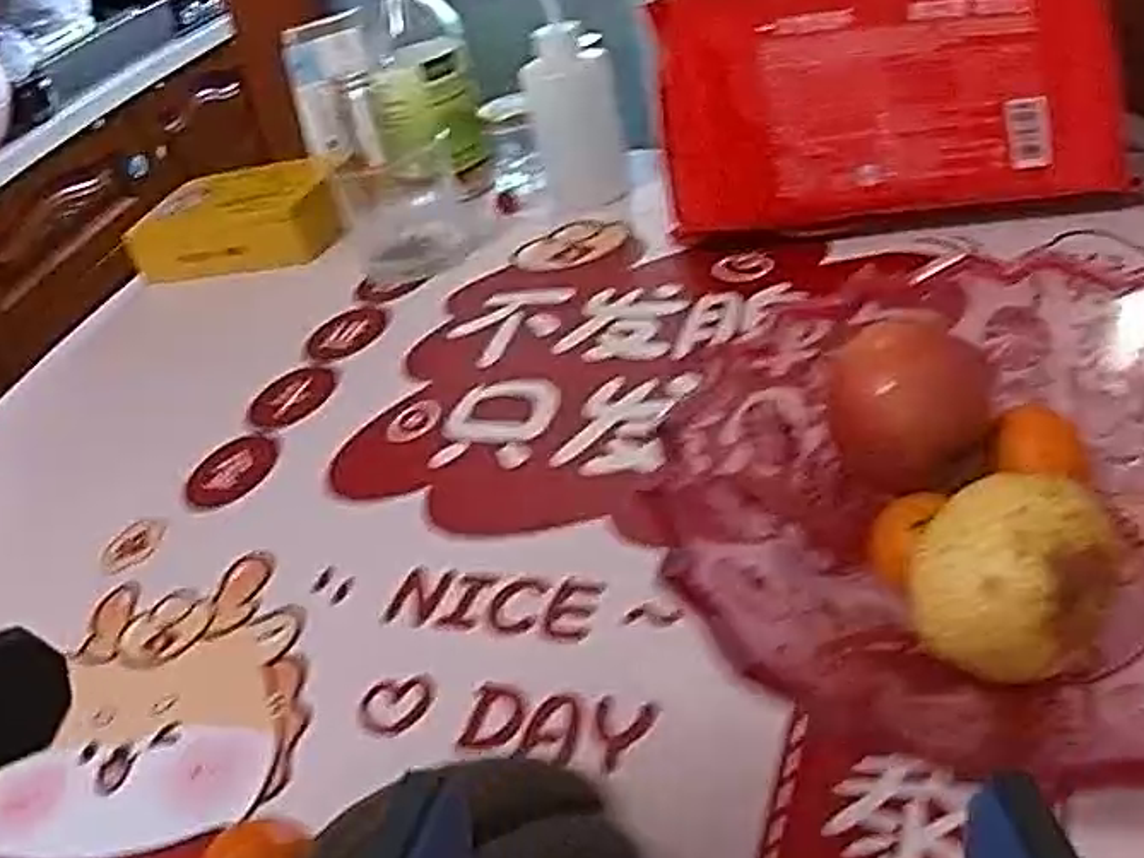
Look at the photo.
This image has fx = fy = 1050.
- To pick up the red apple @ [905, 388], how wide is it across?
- 6.1 centimetres
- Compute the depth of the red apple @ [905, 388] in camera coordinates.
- 37.2 centimetres
